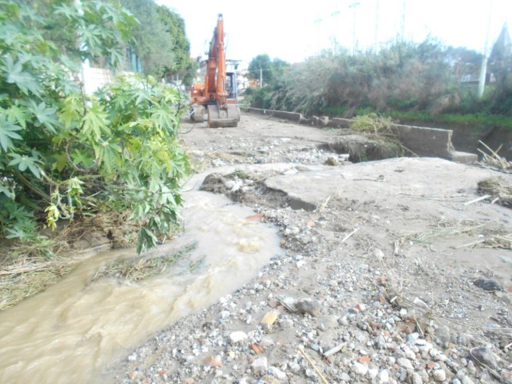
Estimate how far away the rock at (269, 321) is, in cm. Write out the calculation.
Edges: (274, 309), (264, 329)
True span ≈ 15.5 cm
Apparent span = √((274 - 264)² + (329 - 309)²) = 22 px
Focal length ≈ 390 px
Distance from the camera = focal length · true span / apparent span = 390 · 15.5 / 22 = 274.8 cm
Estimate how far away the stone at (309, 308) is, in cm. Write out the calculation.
Edges: (294, 304), (320, 309)
True span ≈ 18.3 cm
Apparent span = √((320 - 294)² + (309 - 304)²) = 26 px
Distance from the camera = focal length · true span / apparent span = 390 · 18.3 / 26 = 274.5 cm
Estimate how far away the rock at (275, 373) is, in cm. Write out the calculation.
Edges: (268, 367), (286, 378)
True span ≈ 11.6 cm
Apparent span = √((286 - 268)² + (378 - 367)²) = 21 px
Distance from the camera = focal length · true span / apparent span = 390 · 11.6 / 21 = 215.4 cm
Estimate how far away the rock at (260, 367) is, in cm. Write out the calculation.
Edges: (259, 356), (259, 374)
True span ≈ 10.4 cm
Apparent span = 374 - 356 = 18 px
Distance from the camera = focal length · true span / apparent span = 390 · 10.4 / 18 = 225.3 cm
